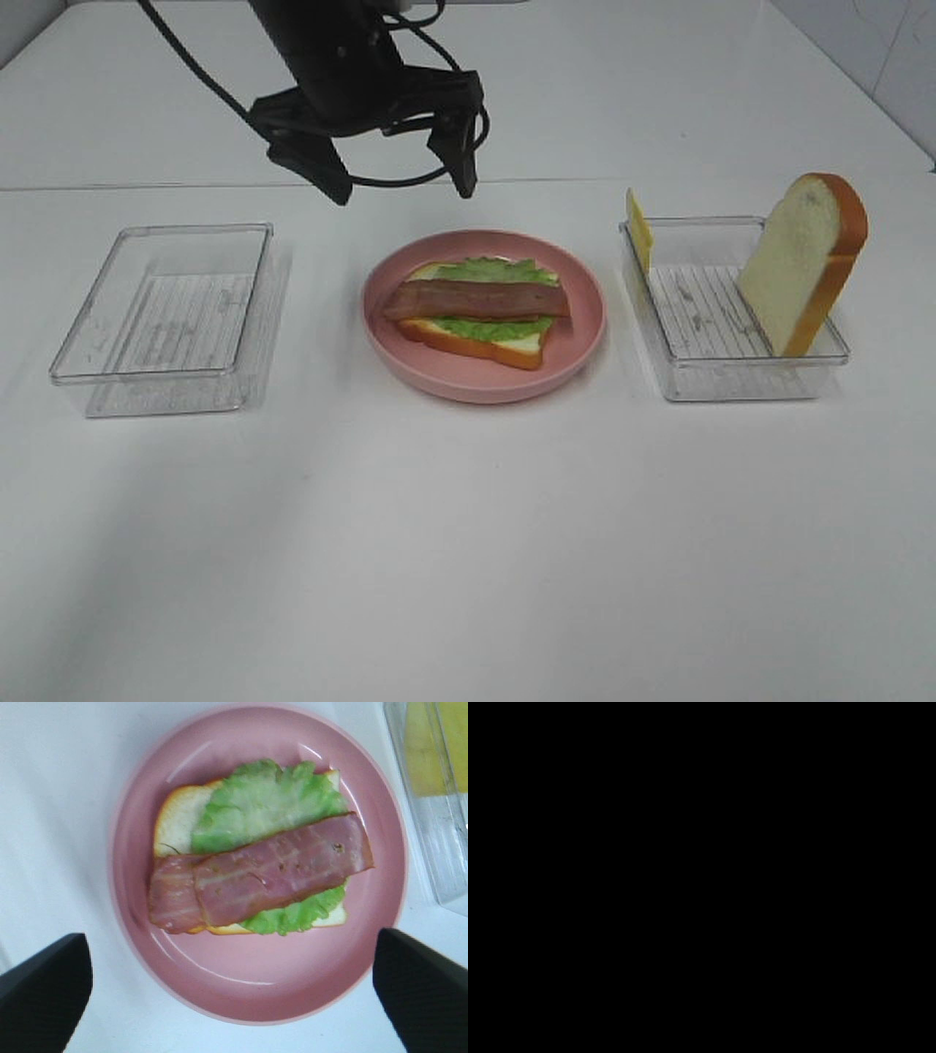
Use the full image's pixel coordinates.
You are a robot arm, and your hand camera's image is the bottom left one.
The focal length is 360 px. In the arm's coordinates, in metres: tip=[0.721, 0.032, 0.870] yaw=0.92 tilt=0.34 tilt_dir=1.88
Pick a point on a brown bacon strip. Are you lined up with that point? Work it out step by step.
Brown bacon strip: at (278, 874)
Where the gripper would land: (194, 896)
Gap right in the picture ≈ 0.054 m
Gap up in the picture ≈ 0.013 m
Picture right, in the arm's axes = (cos(yaw), sin(yaw)) = (cos(0.92), sin(0.92)) = (0.606, 0.796)
Picture up, in the arm's axes = (-sin(yaw), cos(yaw)) = (-0.796, 0.606)
Move = gap right * picture right + gap up * picture up = 0.054 * (0.606, 0.796) + 0.013 * (-0.796, 0.606) = (0.022, 0.051) m
New position = tip + move = (0.721, 0.032) + (0.022, 0.051) = (0.743, 0.083) m
Length of the move = sqrt(0.022^2 + 0.051^2) = 0.056 m
Lined up (within 0.02 m)? 0.056 >= 0.02, so no
